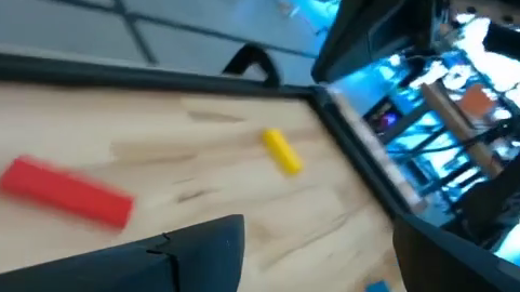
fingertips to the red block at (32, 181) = 0.250 m.
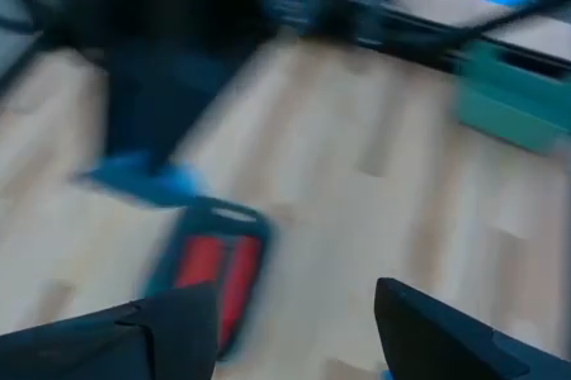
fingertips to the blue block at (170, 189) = 0.074 m.
